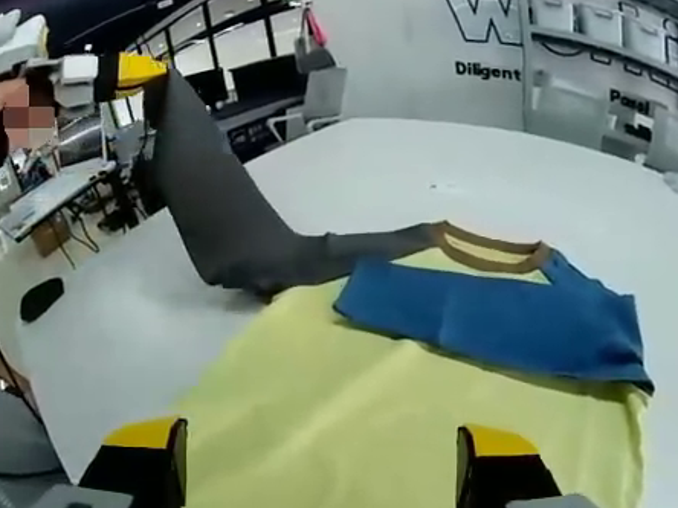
Q: Distance of the point at [225, 443] relative to the point at [194, 372], in meters?
A: 0.079 m.
Q: Find the depth of the point at [194, 372]. Give it in meters.
A: 0.241 m.
Q: depth of the point at [234, 496]
Give it in meters.
A: 0.149 m.
Q: Which of the point at [242, 55] and the point at [523, 397] is the camera farther from?
A: The point at [242, 55].
Q: In this picture, how far from the camera is the point at [348, 6], in meters?
A: 2.157 m.
Q: What's the z-distance of the point at [167, 414] from the camera, in meters?
A: 0.203 m.
Q: Tell me the distance between the camera and the point at [225, 443]. Give it in meters.
A: 0.182 m.
